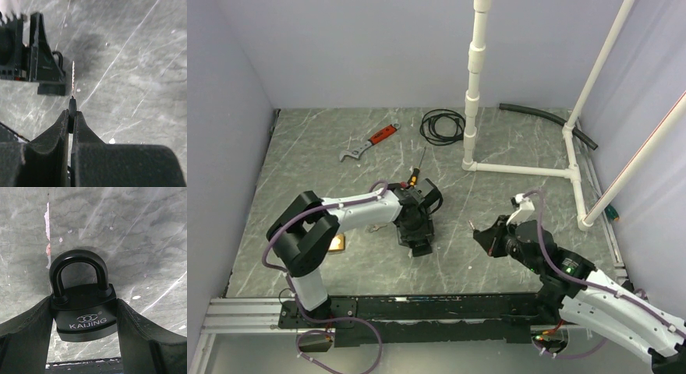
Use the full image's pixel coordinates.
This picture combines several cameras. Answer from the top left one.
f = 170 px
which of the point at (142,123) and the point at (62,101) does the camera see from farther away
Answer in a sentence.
I'd go with the point at (62,101).
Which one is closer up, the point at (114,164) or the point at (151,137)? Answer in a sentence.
The closer one is the point at (114,164).
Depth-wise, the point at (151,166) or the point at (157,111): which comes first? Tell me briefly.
the point at (151,166)
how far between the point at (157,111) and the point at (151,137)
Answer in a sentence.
It's about 37 mm.
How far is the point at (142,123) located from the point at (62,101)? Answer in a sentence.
It's about 150 mm.
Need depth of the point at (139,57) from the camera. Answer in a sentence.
The camera is 262 mm from the point at (139,57).
